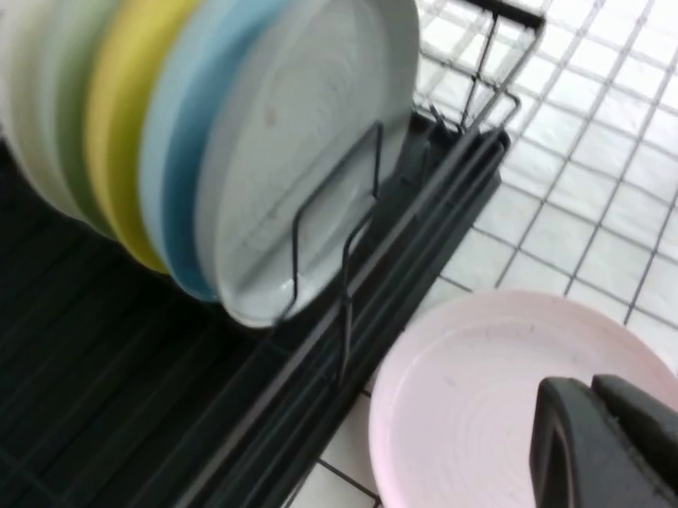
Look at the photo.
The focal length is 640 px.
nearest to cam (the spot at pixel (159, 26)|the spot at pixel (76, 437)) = the spot at pixel (159, 26)
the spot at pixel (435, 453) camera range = 35.5 cm
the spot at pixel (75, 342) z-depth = 37.5 cm
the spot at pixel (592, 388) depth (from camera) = 10.9 cm
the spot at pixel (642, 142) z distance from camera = 51.5 cm
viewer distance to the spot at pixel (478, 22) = 59.9 cm
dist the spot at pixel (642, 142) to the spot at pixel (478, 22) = 18.9 cm
